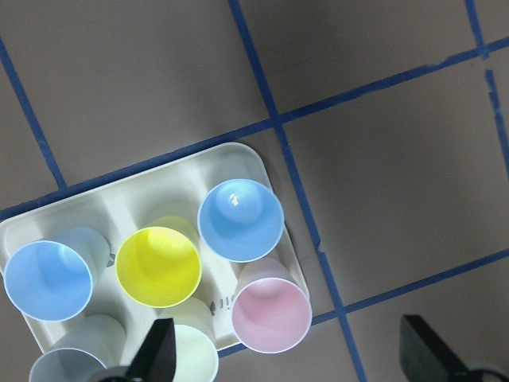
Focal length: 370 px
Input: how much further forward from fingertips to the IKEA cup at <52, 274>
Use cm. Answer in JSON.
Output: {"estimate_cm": 17.4}
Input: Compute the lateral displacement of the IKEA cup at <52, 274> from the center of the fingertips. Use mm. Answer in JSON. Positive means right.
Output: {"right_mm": -200}
